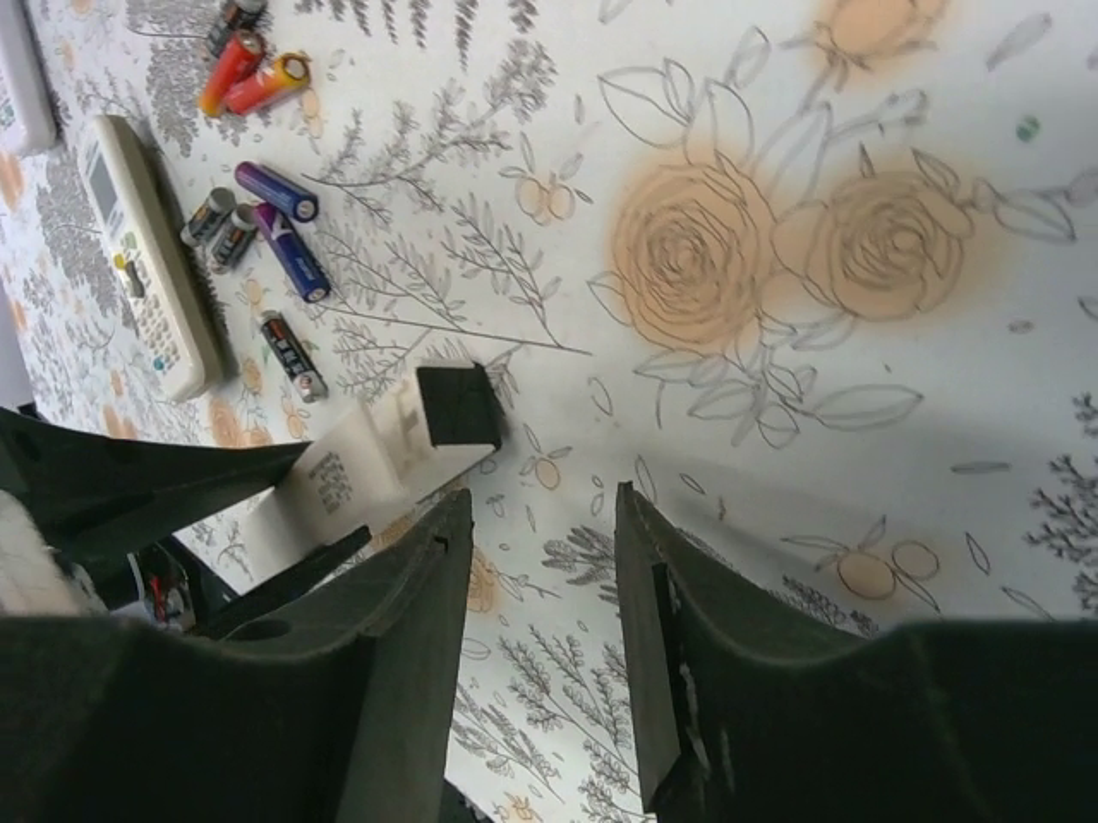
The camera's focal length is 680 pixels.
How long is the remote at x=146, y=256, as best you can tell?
around 0.133 m
